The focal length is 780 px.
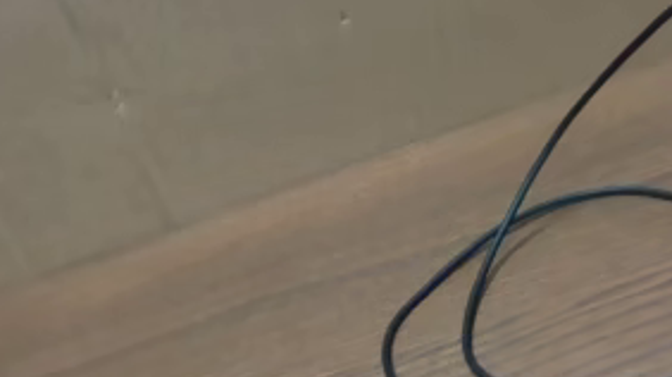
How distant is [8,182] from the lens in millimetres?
646

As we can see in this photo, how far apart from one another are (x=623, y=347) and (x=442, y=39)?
0.317 metres

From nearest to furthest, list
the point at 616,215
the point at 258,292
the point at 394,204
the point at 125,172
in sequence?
the point at 616,215 → the point at 258,292 → the point at 394,204 → the point at 125,172

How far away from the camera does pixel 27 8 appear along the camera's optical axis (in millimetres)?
590

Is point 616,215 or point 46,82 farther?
point 46,82

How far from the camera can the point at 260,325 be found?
48.0 centimetres

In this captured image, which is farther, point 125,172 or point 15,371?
point 125,172

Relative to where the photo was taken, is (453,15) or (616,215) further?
(453,15)

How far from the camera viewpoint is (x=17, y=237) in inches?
26.26

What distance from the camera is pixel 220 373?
45.0cm

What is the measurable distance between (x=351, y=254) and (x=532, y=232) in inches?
4.75

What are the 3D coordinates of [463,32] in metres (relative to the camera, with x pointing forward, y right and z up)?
(0.603, 0.099, 0.121)

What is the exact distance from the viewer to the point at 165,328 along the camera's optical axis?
1.708ft

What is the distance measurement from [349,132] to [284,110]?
0.181ft

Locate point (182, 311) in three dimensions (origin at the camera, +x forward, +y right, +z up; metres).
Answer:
(0.532, -0.106, -0.084)

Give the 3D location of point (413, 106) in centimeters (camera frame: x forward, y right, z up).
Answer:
(62.6, 6.2, 6.6)

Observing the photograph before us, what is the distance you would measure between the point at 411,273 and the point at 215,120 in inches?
9.37

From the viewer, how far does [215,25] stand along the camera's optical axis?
597 millimetres

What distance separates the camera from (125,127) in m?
0.629

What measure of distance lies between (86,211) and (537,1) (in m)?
0.406

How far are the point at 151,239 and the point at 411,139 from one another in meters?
0.236

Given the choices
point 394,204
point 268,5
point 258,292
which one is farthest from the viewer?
point 268,5

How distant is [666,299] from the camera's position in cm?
37.2
